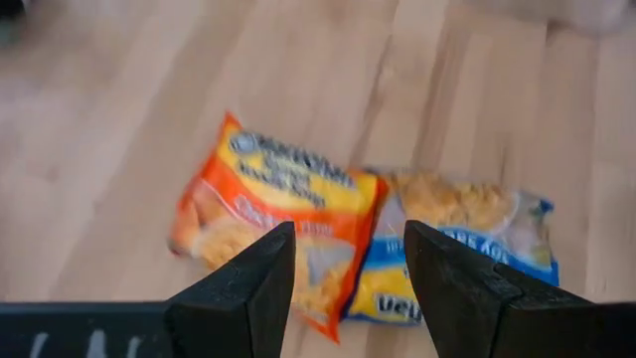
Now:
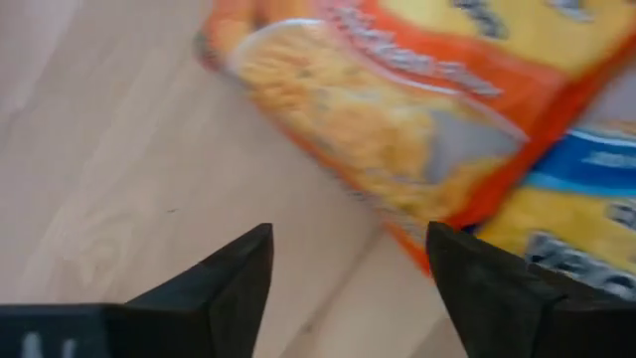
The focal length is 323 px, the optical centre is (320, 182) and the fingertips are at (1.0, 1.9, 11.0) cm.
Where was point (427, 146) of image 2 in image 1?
[307, 266]
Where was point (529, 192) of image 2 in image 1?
[366, 274]
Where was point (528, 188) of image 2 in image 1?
[365, 272]
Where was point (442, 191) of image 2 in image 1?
[323, 287]
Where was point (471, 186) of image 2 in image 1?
[340, 278]
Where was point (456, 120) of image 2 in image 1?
[317, 248]
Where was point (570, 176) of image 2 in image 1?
[381, 259]
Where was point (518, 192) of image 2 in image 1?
[362, 275]
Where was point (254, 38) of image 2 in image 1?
[202, 234]
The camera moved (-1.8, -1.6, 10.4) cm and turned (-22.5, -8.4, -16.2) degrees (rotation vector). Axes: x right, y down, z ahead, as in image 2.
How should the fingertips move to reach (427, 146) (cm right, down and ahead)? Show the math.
Match in image 1: (307, 266)
Lens distortion: small
With the camera's turn undone = (307, 266) rotated by (22.5, 8.4, 16.2) degrees = (350, 138)
Parallax in x = 350 − 427 = -77 px
Pixels from centre = 350 − 320 = 30 px
Depth = (focal length × move right − pixels from centre × move ahead) / parallax = (323 × (-1.8) − 30 × 10.4) / (-77) = (-581.4 − 312) / (-77) = -893.4 / (-77) = 11.6 cm
Right of the camera = (x − centre x) × depth / focal length = (427 − 320) × 11.6 / 323 = 3.8 cm
Down from the camera = (y − centre y) × depth / focal length = (146 − 182) × 11.6 / 323 = -1.3 cm
From the fingertips = (right, down, depth) − fingertips = (3.8, -1.3, 11.6) − (1.0, 1.9, 11.0) = (2.8, -3.2, 0.6) cm
Is that point where the fingertips would close? no
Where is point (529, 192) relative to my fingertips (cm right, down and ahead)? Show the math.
Match in image 1: (366, 274)
Lens distortion: small
With the camera's turn undone = (366, 274) rotated by (22.5, 8.4, 16.2) degrees = (403, 163)
Parallax in x = 403 − 529 = -126 px
Pixels from centre = 403 − 320 = 83 px
Depth = (focal length × move right − pixels from centre × move ahead) / parallax = (323 × (-1.8) − 83 × 10.4) / (-126) = (-581.4 − 863.2) / (-126) = -1444.6 / (-126) = 11.5 cm
Right of the camera = (x − centre x) × depth / focal length = (529 − 320) × 11.5 / 323 = 7.4 cm
Down from the camera = (y − centre y) × depth / focal length = (192 − 182) × 11.5 / 323 = 0.4 cm
From the fingertips = (right, down, depth) − fingertips = (7.4, 0.4, 11.5) − (1.0, 1.9, 11.0) = (6.4, -1.5, 0.5) cm
Is that point where the fingertips would close? no
